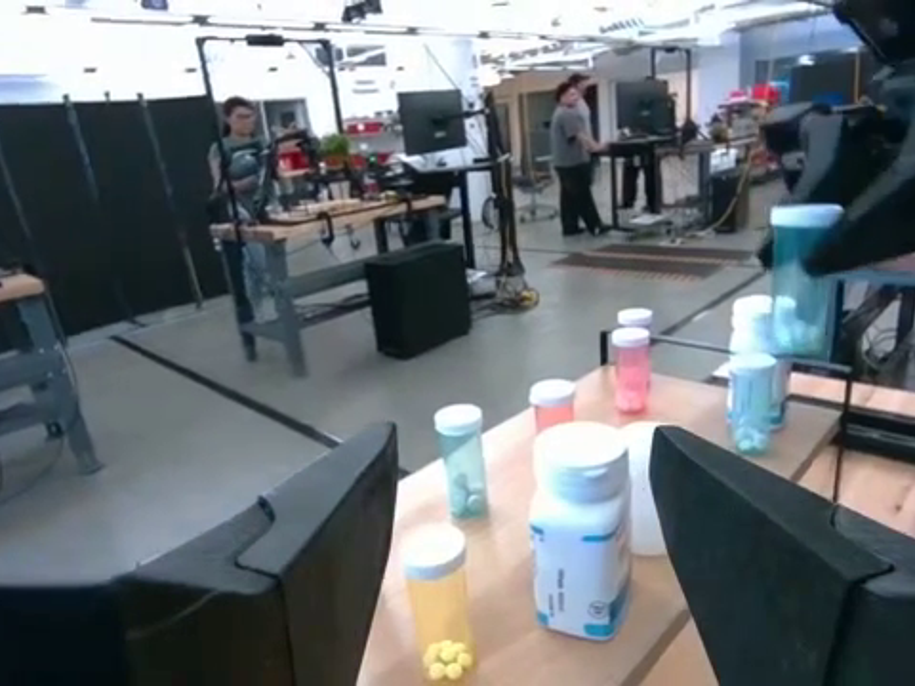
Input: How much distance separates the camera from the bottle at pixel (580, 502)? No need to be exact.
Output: 24 cm
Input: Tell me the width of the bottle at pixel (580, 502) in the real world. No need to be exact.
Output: 4 cm
